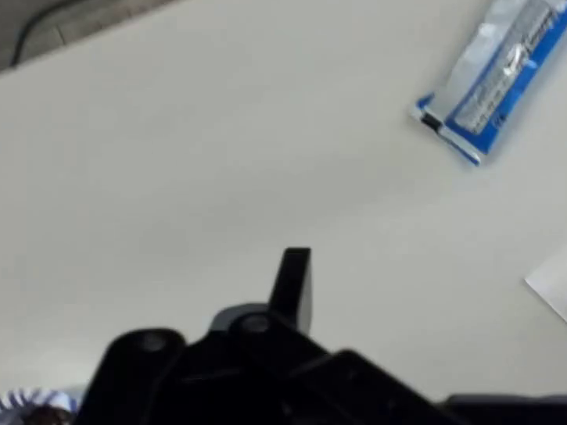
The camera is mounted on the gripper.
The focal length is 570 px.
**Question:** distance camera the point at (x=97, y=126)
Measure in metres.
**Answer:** 0.421

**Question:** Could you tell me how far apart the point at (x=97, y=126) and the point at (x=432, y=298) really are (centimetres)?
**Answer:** 26.0

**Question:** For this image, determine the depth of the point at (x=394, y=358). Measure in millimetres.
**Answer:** 381

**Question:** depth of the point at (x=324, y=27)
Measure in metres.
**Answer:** 0.358

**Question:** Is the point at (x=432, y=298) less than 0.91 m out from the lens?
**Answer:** yes

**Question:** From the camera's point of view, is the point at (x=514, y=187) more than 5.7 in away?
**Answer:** yes

